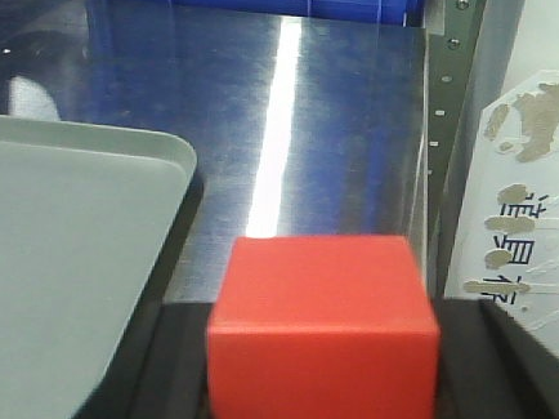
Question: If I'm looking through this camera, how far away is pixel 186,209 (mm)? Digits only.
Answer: 393

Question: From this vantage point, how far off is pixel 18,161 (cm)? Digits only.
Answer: 42.1

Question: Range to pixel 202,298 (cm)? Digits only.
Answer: 34.3

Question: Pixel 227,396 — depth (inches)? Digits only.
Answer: 3.6

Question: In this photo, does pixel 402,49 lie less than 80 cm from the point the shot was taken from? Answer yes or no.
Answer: Yes

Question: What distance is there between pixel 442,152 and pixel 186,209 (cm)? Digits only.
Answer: 49.0

